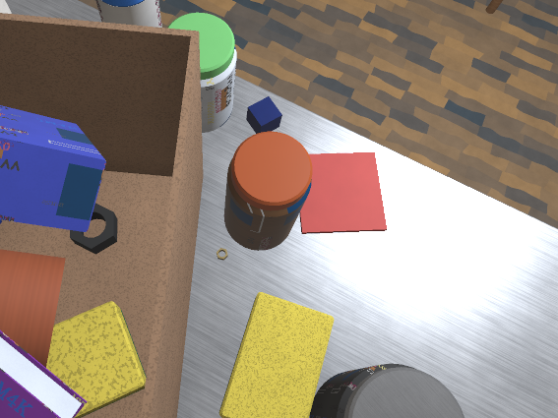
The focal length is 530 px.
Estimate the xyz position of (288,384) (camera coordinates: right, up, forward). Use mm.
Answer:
(7, -142, 434)

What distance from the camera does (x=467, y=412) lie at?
47.1cm

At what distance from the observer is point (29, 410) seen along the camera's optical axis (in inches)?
8.66

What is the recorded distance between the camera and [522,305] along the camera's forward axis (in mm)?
509

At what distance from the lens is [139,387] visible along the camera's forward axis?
0.407 m

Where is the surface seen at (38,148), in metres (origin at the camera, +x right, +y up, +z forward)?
(-0.112, 0.029, 0.238)

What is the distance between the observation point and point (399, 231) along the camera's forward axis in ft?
1.703

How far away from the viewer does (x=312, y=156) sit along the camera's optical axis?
529 millimetres

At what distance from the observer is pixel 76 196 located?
254 millimetres

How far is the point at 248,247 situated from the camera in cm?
48.4

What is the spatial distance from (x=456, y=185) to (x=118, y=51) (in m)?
0.361
